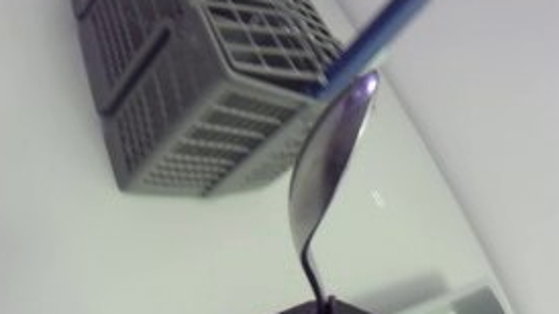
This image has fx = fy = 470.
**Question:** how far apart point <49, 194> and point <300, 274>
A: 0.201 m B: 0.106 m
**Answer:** A

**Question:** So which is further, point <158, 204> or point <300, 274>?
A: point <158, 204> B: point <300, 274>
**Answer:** B

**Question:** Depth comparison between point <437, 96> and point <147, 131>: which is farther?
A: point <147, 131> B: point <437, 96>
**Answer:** B

